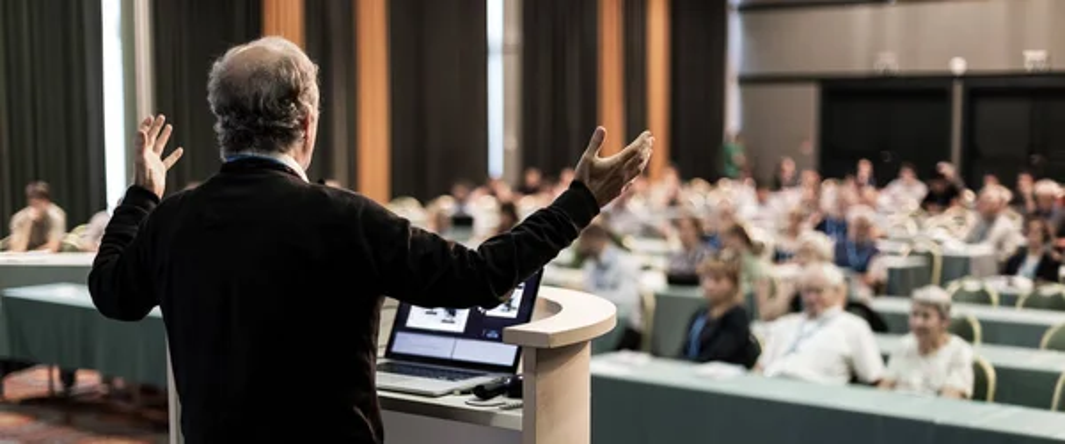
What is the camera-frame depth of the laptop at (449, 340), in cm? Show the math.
Edge pixels: (377, 388), (543, 269)
True span across the line of sight: about 37.1 cm
Apparent span = sqrt((543 - 377)^2 + (388 - 269)^2) = 204 px
Focal length: about 1310 px
Distance from the camera = focal length * true span / apparent span = 1310 * 37.1 / 204 = 238.2 cm
